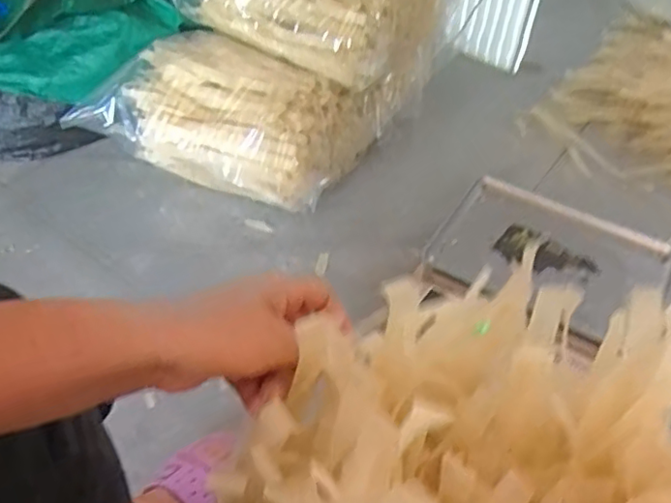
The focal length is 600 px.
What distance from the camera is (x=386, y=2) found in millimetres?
964

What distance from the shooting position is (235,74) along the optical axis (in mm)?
1052

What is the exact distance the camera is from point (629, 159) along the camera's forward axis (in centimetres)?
129.1

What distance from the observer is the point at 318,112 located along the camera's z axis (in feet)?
3.418

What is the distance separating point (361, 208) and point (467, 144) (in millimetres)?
235

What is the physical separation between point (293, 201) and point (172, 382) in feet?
2.297

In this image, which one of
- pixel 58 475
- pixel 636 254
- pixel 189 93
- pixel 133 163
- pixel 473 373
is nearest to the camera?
pixel 473 373

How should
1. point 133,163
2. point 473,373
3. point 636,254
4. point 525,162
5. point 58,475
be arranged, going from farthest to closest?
point 525,162 > point 133,163 > point 636,254 > point 58,475 > point 473,373

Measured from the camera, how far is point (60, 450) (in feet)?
1.309

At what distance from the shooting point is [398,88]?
1.202 metres

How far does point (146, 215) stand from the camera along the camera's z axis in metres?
1.147

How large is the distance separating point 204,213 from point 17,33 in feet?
1.407

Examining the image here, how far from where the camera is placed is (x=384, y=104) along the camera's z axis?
3.938ft

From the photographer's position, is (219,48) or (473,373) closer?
(473,373)

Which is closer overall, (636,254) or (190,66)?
(636,254)

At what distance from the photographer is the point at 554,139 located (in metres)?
1.309

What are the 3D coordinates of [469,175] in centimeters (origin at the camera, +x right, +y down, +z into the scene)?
(25.1, -14.3, 113.7)

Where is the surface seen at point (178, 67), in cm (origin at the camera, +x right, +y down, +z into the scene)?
(-27.8, -32.7, 107.1)

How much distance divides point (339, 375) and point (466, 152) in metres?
0.917

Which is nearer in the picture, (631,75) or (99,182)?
(99,182)

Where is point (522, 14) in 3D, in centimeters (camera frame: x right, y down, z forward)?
(59.9, -75.9, 193.7)

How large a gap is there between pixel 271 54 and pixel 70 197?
0.500 metres

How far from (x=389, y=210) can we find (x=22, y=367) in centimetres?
93.2
